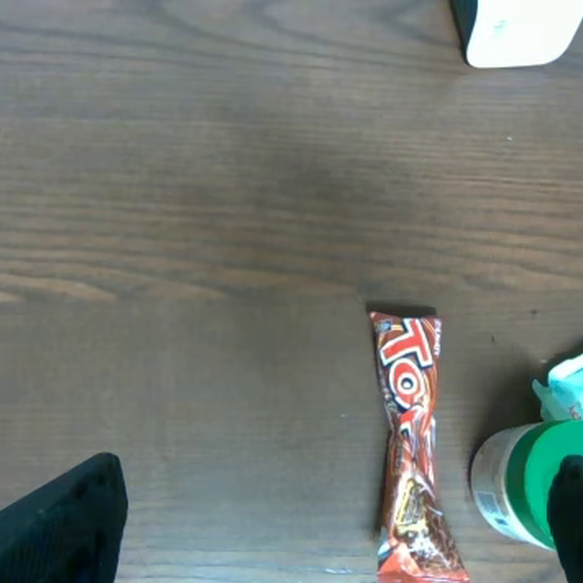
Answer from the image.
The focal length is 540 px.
[request] Before approaching the crinkly packet located at x=419, y=560, how far must I move horizontally and vertically to be lined up (centimeters)? Answer in a sentence.
[reply] For a straight-on approach to the crinkly packet located at x=419, y=560, shift the end effector 4.7cm right and 18.7cm down.
[request] how far in front of the tool tip is the crinkly packet located at x=419, y=560, along the approach
In centimeters, please. Answer in a sentence.
[reply] The fingertips would come level with the crinkly packet located at x=419, y=560 after a forward move of 12.8cm.
